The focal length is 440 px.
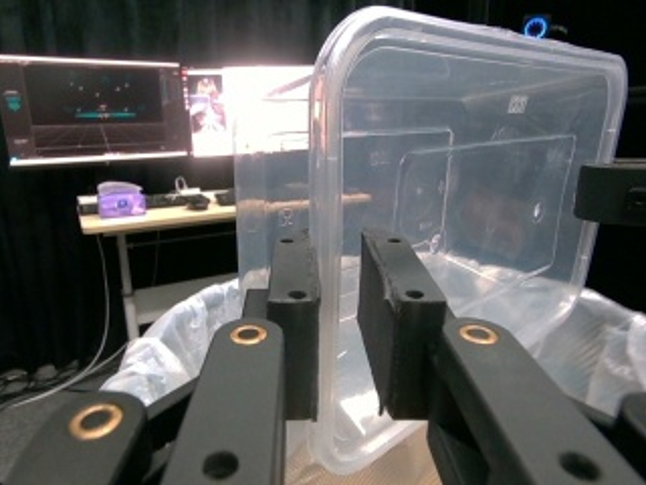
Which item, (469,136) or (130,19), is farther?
(130,19)

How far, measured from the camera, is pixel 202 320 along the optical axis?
0.247 m

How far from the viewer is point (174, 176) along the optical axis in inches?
70.13

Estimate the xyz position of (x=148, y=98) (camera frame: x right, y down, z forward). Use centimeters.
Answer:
(-65.5, -54.1, 159.6)

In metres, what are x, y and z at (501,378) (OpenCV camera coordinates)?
(0.025, 0.019, 0.063)

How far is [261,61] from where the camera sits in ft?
6.271

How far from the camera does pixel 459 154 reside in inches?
8.13

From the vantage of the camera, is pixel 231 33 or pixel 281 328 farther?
pixel 231 33

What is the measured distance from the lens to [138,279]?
6.187 feet

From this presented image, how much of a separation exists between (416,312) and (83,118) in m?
1.721

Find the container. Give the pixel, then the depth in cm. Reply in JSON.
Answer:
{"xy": [471, 182], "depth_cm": 21.6}

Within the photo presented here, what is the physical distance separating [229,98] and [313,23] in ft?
1.940

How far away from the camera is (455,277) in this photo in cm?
22.0

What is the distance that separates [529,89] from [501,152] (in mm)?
30

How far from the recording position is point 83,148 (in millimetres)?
1512

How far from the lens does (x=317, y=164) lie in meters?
0.096

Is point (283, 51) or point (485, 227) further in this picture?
point (283, 51)

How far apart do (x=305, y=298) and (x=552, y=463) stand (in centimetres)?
4.4
